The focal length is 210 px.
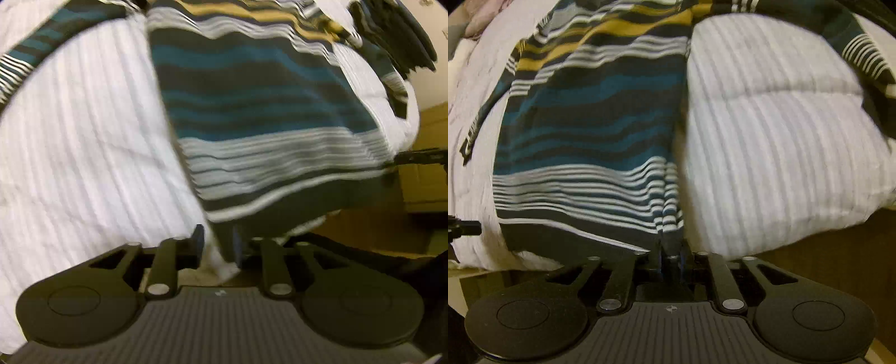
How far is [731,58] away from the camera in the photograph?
21.5cm

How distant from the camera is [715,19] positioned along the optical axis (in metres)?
0.224

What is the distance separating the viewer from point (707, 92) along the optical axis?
218 millimetres

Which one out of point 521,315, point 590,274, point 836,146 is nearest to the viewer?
point 521,315

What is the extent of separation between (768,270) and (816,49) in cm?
31.3

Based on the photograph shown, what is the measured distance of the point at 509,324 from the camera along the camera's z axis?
3.7 cm

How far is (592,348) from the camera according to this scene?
38mm

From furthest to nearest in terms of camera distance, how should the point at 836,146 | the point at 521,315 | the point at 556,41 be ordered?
the point at 556,41 → the point at 836,146 → the point at 521,315

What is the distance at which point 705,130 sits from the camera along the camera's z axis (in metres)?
0.213

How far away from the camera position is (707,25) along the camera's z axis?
0.226m

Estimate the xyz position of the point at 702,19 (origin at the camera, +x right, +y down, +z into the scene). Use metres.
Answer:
(0.051, -0.260, 0.230)

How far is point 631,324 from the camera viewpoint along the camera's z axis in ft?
0.160

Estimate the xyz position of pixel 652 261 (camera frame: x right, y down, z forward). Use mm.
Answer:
(-7, 32, 97)

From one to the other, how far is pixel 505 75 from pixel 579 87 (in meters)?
0.343

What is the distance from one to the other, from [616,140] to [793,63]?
0.243 m

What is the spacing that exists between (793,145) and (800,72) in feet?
0.354

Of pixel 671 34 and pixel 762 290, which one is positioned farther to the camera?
pixel 671 34

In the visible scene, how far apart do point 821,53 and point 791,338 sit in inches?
13.17

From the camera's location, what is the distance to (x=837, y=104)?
18.1cm

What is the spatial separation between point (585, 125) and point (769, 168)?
0.701 ft

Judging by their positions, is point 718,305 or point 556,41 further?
point 556,41

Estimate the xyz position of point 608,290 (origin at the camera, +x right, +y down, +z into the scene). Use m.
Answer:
(-0.020, 0.033, 0.064)
